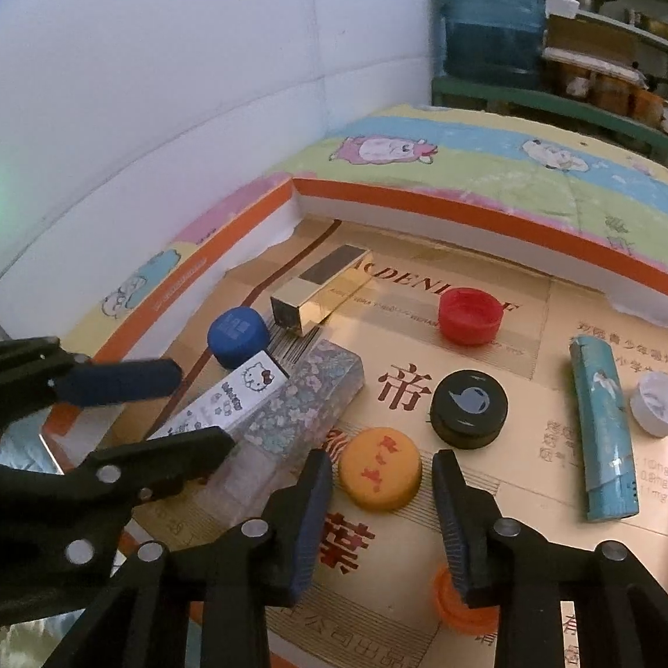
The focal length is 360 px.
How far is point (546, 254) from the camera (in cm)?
18.6
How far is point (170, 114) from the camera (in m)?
0.206
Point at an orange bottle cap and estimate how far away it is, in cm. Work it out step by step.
Position in the image: (381, 474)
Endpoints: (379, 427), (379, 512)
Apparent span = 512 - 427 = 85 px
True span ≈ 3.0 cm
Distance = focal length · true span / apparent span = 360 · 3.0 / 85 = 12.7 cm
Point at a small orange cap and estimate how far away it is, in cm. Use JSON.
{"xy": [449, 607], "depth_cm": 9.4}
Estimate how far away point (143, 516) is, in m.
0.119
